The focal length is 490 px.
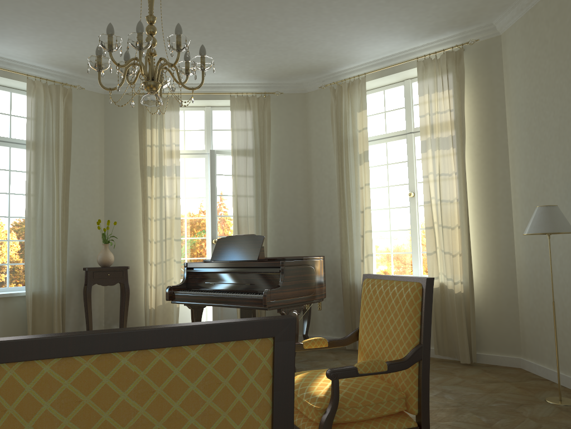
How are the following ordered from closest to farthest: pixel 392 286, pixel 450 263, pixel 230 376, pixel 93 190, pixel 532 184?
pixel 230 376
pixel 392 286
pixel 532 184
pixel 450 263
pixel 93 190

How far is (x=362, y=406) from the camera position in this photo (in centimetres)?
232

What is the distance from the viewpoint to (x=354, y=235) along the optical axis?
20.5 ft

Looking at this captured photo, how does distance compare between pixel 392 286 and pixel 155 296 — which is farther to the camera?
pixel 155 296

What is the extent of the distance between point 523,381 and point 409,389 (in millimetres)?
2682

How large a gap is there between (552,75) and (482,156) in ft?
3.77

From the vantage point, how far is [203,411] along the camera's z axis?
105 cm

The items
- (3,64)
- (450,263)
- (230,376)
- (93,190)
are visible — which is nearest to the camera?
(230,376)

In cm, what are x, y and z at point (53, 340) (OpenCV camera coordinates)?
(-43, 23, 92)

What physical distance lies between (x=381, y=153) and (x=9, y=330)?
198 inches

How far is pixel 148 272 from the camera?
258 inches

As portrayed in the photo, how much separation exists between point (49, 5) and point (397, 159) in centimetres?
425

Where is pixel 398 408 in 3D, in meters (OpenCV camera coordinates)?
(0.55, 0.93, 2.39)

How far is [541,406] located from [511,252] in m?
1.76

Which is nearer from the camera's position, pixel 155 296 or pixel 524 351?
pixel 524 351

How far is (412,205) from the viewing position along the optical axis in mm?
6199

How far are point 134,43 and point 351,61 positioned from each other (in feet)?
13.3

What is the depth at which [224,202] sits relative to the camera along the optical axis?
6941mm

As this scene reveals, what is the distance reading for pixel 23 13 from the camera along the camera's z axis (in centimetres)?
477

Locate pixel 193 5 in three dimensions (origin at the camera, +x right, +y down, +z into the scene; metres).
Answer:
(-0.87, -1.98, 4.71)

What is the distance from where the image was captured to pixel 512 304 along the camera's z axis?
511cm

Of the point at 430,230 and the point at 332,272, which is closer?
the point at 430,230

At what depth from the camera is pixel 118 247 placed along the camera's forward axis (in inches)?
264
